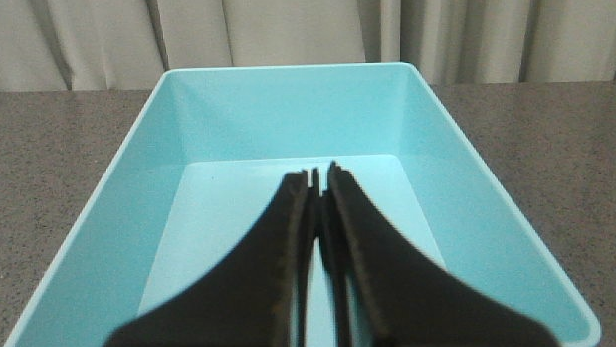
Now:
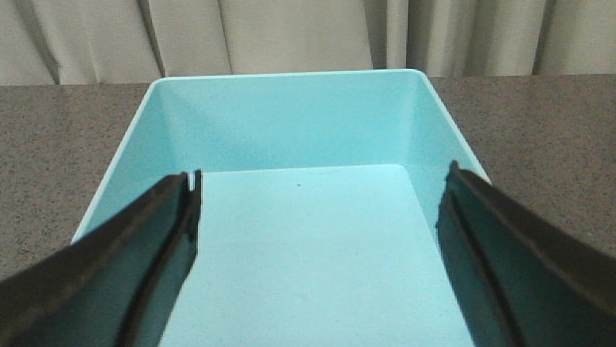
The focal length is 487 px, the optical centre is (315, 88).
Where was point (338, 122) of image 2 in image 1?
[335, 112]
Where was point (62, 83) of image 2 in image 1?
[74, 88]
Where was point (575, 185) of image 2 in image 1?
[557, 172]
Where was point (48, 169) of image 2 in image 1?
[62, 159]
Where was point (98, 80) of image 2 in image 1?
[108, 86]
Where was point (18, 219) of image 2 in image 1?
[35, 200]
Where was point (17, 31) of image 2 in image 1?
[35, 38]
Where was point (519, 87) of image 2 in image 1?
[506, 91]
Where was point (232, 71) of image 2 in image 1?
hidden
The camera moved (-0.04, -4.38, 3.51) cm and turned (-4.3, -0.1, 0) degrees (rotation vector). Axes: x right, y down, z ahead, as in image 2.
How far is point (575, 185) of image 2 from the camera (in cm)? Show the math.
Same point in image 1: (557, 172)
Lens distortion: small
Corrected for the turn = (557, 172) rotated by (4.3, 0.1, 0) degrees = (556, 135)
Disparity in y = 135 - 185 = -50 px
Pixels from centre = 135 - 88 = 47 px
Depth = (focal length × move down - pixels from centre × move ahead) / disparity = (487 × (-4.38) - 47 × 3.51) / (-50) = (-2133.06 - 164.97) / (-50) = -2298.03 / (-50) = 46.0 cm
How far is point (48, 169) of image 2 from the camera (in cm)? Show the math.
Same point in image 1: (62, 159)
Lens distortion: small
Corrected for the turn = (62, 159) rotated by (4.3, 0.1, 0) degrees = (65, 122)
Disparity in y = 122 - 169 = -47 px
Pixels from centre = 122 - 88 = 34 px
Depth = (focal length × move down - pixels from centre × move ahead) / disparity = (487 × (-4.38) - 34 × 3.51) / (-47) = (-2133.06 - 119.34) / (-47) = -2252.4 / (-47) = 47.9 cm
